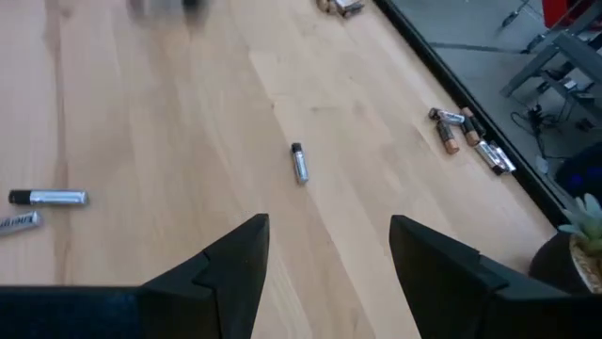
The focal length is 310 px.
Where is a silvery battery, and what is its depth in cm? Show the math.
Pixel: (437, 114)
Edge pixels: (428, 112), (464, 121)
Apparent span = √((464 − 428)² + (121 − 112)²) = 37 px
Physical span ≈ 5.4 cm
Distance from the camera = focal length × physical span / apparent span = 310 × 5.4 / 37 = 45.2 cm
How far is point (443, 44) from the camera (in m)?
2.593
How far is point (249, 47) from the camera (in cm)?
38.3
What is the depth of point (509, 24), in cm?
341.3
